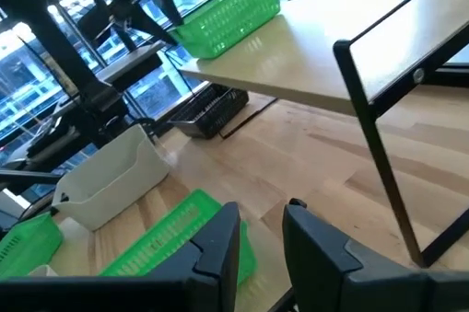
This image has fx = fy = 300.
If the robot picked up the small green basket near (190, 215) and carried it to the white bin near (124, 175), would that object end up farther from the camera or closer to it than where it started? Answer: Farther
Is the white bin near (124, 175) too wide to fit between gripper fingers that open to 82 mm? Answer: Yes
